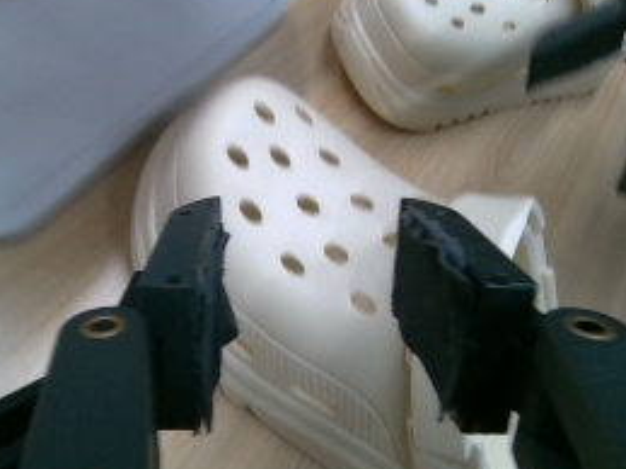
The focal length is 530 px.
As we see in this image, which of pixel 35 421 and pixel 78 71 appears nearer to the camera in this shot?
pixel 35 421

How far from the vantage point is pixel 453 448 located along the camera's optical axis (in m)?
0.17

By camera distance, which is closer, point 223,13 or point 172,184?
point 172,184

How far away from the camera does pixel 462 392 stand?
0.08 metres

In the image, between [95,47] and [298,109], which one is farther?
[95,47]

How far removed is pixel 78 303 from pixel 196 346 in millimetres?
154

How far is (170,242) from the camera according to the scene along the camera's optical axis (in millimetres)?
89

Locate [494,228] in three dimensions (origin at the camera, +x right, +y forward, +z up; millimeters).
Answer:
(57, 174, 2)

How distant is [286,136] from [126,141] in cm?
8.6

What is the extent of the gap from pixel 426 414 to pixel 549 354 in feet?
0.35

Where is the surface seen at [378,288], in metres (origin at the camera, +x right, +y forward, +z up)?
(0.022, 0.183, -0.019)

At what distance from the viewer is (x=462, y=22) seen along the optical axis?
0.960 feet

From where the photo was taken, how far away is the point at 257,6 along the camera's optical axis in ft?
1.03

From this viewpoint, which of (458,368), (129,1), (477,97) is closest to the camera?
(458,368)

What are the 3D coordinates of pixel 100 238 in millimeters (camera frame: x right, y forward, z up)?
(-94, 224, -2)

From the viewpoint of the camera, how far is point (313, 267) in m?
0.19

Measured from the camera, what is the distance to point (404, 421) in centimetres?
17.9

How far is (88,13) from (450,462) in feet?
0.86

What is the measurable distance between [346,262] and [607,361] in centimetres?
12.4

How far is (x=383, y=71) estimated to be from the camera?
11.73 inches

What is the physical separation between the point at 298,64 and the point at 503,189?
153 millimetres

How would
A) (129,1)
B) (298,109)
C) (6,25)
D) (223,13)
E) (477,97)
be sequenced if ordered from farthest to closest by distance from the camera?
1. (477,97)
2. (223,13)
3. (129,1)
4. (6,25)
5. (298,109)

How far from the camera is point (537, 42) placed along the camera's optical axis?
0.21 metres
